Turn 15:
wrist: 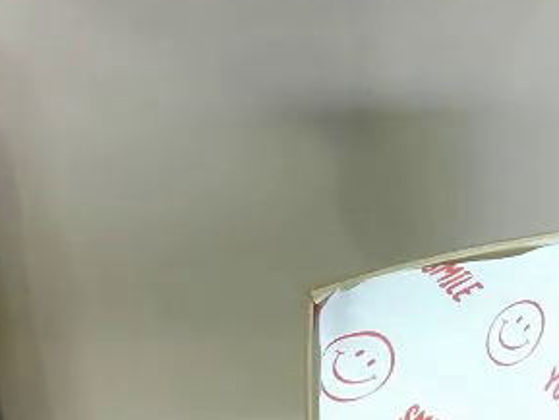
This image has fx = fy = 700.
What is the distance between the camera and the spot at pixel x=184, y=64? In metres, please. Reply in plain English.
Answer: The camera's distance to the spot at pixel x=184, y=64 comes out to 0.331 m.
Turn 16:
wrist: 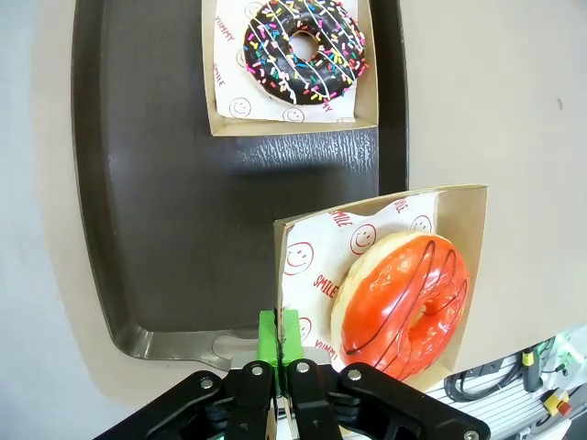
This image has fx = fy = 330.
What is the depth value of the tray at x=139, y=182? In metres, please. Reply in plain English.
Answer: In this image, the depth of the tray at x=139, y=182 is roughly 0.280 m.
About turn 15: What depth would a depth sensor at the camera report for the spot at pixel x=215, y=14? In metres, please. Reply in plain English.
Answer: The range from the camera to the spot at pixel x=215, y=14 is 0.327 m.
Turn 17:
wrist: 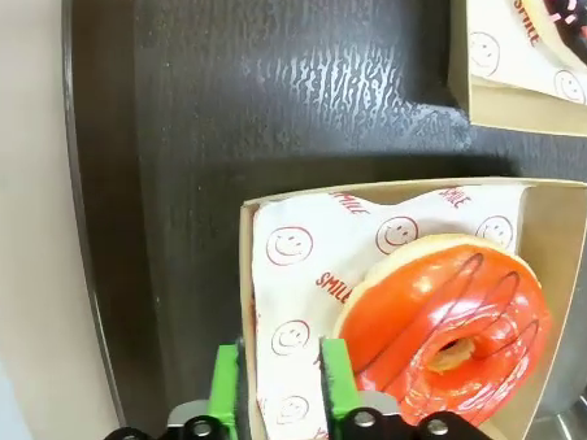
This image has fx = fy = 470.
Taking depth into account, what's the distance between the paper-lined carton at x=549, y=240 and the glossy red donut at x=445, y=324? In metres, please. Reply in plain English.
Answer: A straight line from the paper-lined carton at x=549, y=240 to the glossy red donut at x=445, y=324 would be 0.062 m long.
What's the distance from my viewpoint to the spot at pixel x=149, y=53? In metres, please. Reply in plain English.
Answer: The distance between the lens and the spot at pixel x=149, y=53 is 0.161 m.
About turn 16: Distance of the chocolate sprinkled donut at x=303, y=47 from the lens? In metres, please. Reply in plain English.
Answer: Relative to the camera, the chocolate sprinkled donut at x=303, y=47 sits at a depth of 0.237 m.
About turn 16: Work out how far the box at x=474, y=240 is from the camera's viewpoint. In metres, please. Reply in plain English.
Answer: The box at x=474, y=240 is at a depth of 0.184 m.
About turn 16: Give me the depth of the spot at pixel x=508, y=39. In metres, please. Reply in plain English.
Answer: Measured from the camera, the spot at pixel x=508, y=39 is 0.284 m away.
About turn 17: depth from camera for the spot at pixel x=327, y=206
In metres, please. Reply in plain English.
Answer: The picture puts the spot at pixel x=327, y=206 at a depth of 0.174 m.
